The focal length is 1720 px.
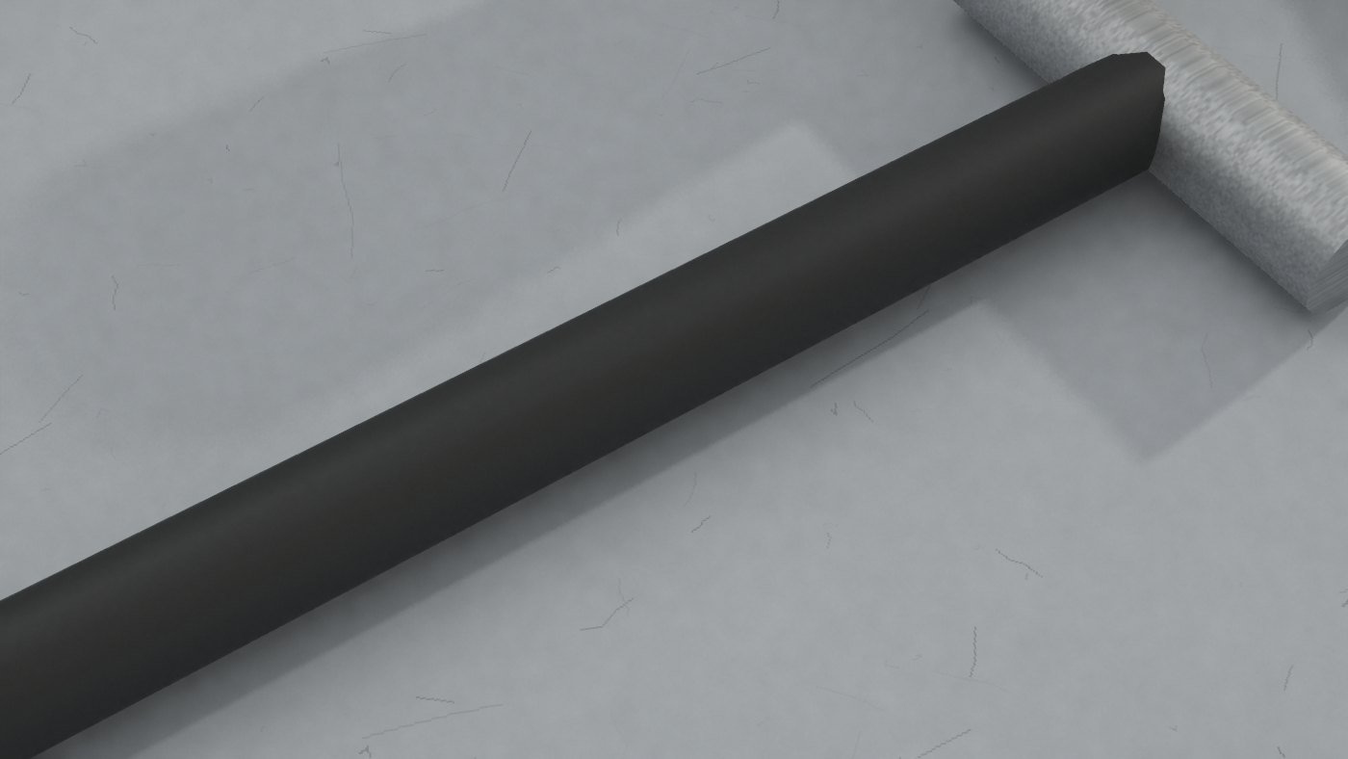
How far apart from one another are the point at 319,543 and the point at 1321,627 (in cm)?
17.1

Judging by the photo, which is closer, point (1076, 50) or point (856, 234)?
point (856, 234)

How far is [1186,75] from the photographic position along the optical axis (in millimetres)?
343

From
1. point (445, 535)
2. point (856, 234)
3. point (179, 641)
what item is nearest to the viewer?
point (179, 641)

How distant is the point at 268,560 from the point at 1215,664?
159 mm

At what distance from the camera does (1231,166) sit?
334mm

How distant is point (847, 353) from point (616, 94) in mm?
86

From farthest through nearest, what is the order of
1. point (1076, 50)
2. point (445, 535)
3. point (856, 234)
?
point (1076, 50), point (856, 234), point (445, 535)

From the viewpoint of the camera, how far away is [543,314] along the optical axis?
0.340 m

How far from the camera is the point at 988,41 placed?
1.274ft

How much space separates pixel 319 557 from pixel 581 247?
0.317 ft

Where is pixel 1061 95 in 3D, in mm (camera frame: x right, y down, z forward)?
(77, -56, 340)

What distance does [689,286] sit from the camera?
0.310 meters

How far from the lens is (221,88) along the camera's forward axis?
380mm

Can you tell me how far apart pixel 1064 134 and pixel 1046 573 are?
89mm

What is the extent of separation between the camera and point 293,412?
12.80 inches

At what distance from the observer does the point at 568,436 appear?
0.979 feet

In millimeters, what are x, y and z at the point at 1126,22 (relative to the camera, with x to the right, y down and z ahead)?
(92, -73, 352)

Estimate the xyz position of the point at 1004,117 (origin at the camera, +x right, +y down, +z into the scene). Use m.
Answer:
(0.065, -0.051, 0.338)

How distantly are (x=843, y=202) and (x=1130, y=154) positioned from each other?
63 mm

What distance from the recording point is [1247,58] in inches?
15.14

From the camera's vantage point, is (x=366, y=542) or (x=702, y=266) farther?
(x=702, y=266)
